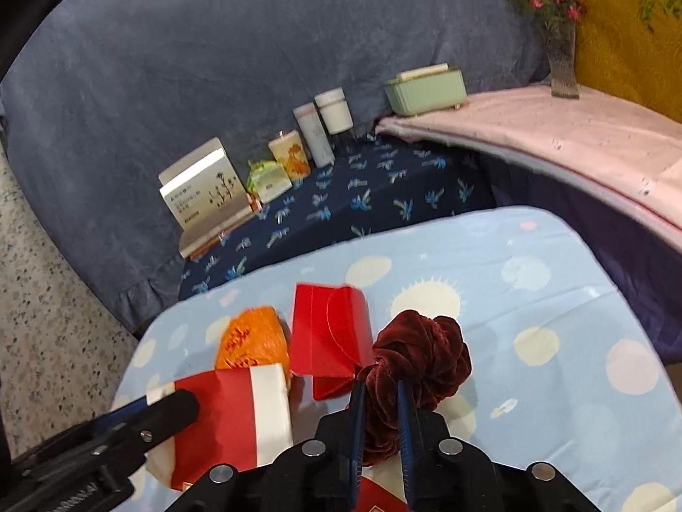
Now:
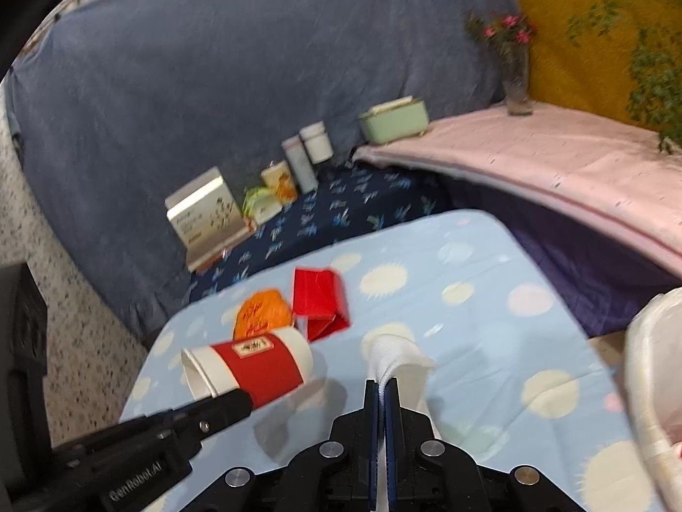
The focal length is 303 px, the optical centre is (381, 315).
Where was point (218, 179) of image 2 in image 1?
[218, 151]
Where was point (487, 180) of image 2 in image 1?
[552, 171]
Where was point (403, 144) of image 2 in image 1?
[438, 116]
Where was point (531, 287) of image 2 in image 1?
[634, 349]
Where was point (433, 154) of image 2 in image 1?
[477, 130]
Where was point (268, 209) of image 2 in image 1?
[275, 185]
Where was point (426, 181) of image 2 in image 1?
[464, 161]
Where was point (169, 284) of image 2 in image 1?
[163, 268]
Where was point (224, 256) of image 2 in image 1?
[221, 240]
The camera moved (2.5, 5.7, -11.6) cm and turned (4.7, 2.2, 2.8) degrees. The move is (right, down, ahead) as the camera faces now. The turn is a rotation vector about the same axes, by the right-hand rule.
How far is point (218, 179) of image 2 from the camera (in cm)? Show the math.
In image 1: (218, 151)
Lens distortion: too large to triangulate
Depth: about 76.9 cm
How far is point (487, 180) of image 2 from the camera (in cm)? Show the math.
In image 1: (552, 171)
Lens distortion: too large to triangulate
Depth: about 47.0 cm
